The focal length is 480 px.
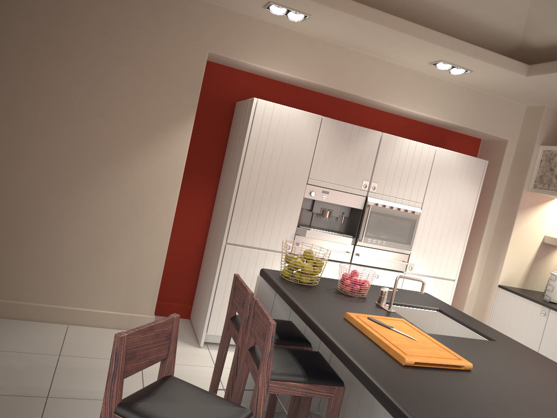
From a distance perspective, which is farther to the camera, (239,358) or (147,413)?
(239,358)

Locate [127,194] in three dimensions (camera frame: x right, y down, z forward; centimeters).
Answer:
(-132, -10, 423)

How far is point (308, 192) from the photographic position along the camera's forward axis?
4.42 metres

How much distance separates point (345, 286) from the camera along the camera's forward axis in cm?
319

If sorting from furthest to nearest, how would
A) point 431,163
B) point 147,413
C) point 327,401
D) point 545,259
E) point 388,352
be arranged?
point 545,259, point 431,163, point 327,401, point 388,352, point 147,413

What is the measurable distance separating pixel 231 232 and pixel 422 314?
5.78ft

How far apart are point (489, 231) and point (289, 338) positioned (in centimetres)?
353

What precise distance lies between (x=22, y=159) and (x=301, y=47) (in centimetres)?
262

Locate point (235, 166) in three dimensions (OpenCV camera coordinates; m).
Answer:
(-0.39, -0.36, 4.33)

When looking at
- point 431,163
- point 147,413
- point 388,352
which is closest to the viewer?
point 147,413

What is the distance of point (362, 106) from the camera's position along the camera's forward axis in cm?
524

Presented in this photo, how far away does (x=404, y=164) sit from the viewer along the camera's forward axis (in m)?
4.67

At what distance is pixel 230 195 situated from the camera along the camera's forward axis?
4.30m

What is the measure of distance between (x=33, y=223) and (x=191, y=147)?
157cm

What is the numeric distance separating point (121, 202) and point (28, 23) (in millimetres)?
1582

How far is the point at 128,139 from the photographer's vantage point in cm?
416

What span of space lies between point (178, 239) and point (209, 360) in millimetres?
1292

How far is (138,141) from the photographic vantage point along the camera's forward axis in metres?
4.19

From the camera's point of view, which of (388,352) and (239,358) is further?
(239,358)

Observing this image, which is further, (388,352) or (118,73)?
(118,73)

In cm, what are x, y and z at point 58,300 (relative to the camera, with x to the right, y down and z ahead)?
(-191, 82, 418)

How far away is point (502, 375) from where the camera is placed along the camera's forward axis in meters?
2.25

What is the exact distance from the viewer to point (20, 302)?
4082mm
